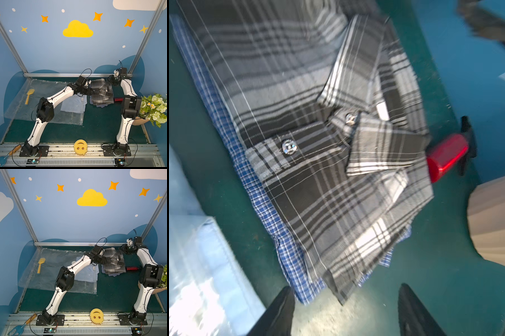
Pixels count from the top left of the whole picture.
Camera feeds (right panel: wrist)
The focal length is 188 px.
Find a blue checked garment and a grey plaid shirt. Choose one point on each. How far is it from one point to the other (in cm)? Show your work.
Blue checked garment: at (254, 186), depth ≈ 17.4 cm
Grey plaid shirt: at (312, 131), depth ≈ 17.6 cm
Gap across the image ≈ 7.2 cm
Depth gap = 17.6 - 17.4 = 0.2 cm
Total distance = √(gap across the image² + depth gap²) = √(7.2² + 0.2²) = 7.2 cm
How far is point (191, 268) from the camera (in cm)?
14.5
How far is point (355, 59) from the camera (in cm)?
21.5
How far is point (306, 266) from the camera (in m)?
0.173
